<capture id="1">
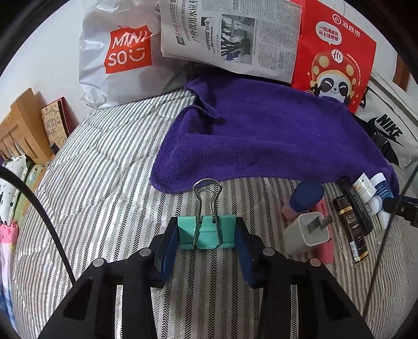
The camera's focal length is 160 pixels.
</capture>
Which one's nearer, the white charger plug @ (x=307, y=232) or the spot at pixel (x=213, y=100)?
the white charger plug @ (x=307, y=232)
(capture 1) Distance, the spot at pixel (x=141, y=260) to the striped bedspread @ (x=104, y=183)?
about 4.7 inches
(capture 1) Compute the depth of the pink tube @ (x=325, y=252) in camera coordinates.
about 3.8 inches
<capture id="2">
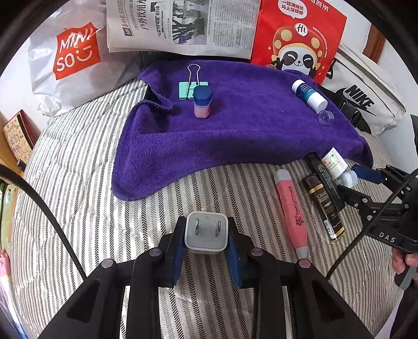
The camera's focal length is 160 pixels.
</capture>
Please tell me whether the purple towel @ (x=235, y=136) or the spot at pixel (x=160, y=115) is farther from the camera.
the spot at pixel (x=160, y=115)
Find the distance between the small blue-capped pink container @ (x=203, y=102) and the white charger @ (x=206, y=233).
about 5.2 inches
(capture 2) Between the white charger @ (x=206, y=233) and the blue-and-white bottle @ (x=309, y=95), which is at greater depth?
the blue-and-white bottle
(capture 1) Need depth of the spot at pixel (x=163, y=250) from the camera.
about 3.1 inches
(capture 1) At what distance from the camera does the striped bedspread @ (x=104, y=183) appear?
about 5.9 inches
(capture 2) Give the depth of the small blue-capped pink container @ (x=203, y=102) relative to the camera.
about 6.3 inches
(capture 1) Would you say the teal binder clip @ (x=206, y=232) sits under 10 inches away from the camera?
yep
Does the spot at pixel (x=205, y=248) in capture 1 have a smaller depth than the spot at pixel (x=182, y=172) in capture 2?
yep
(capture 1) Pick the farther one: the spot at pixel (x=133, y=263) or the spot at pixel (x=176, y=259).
the spot at pixel (x=176, y=259)
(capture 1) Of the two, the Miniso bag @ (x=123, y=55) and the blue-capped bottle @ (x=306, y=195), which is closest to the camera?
the blue-capped bottle
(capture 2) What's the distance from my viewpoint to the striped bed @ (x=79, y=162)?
about 5.9 inches
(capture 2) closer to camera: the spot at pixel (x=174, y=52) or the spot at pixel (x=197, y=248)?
the spot at pixel (x=197, y=248)
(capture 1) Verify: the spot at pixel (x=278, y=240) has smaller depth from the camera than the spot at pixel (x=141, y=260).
nope
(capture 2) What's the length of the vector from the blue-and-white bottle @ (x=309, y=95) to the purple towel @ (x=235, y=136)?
about 8.9 inches
